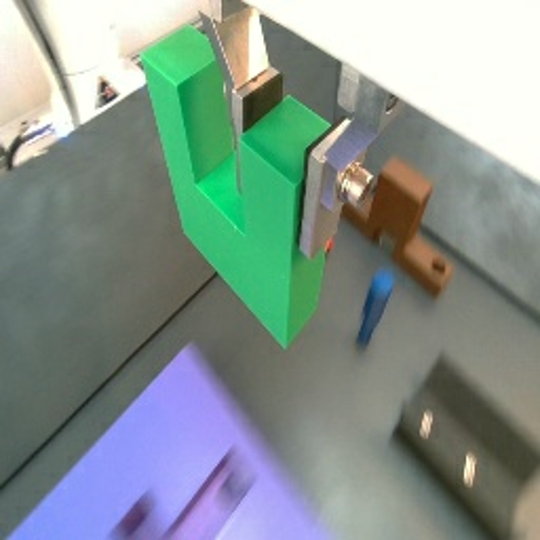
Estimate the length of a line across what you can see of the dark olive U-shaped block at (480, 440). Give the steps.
Physical size ≈ 8.7 cm
Opposite edges: (442, 479), (503, 418)
Size in pixels = √((503 - 442)² + (479 - 418)²) = 86 px
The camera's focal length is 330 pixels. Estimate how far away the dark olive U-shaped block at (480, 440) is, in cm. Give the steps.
Distance = focal length × physical size / size in pixels = 330 × 8.7 / 86 = 33.4 cm
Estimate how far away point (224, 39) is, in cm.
12.6
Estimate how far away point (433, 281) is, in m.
0.435
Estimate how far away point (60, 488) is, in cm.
30.8
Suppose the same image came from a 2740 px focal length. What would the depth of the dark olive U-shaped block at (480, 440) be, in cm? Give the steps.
Distance = focal length × physical size / size in pixels = 2740 × 8.7 / 86 = 277.2 cm
